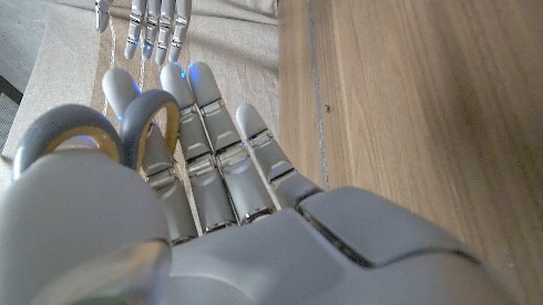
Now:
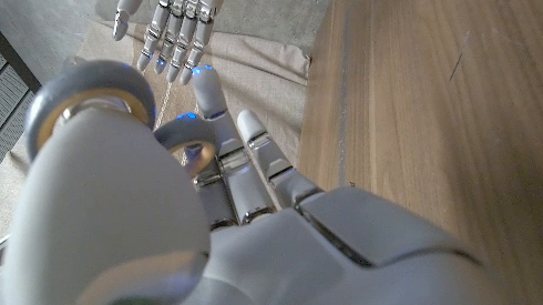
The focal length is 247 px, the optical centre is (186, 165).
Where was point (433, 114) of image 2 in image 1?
[385, 24]
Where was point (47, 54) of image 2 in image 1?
[9, 50]
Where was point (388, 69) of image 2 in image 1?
out of view
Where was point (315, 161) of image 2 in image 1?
[294, 97]
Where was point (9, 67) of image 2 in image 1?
out of view
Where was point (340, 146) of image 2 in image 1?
[314, 76]
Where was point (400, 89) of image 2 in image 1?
[357, 7]
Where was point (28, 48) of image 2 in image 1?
out of view
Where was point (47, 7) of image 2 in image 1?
out of view
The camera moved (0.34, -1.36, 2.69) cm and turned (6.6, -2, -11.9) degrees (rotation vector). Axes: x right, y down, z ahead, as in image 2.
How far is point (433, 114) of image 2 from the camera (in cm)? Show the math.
In image 1: (385, 24)
Lens distortion: small, but non-square pixels can throw off triangulation
Depth by eye ≈ 22.0 cm
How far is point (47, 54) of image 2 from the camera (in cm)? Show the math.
In image 1: (9, 50)
Lens distortion: small, but non-square pixels can throw off triangulation
Depth by eye ≈ 135.2 cm
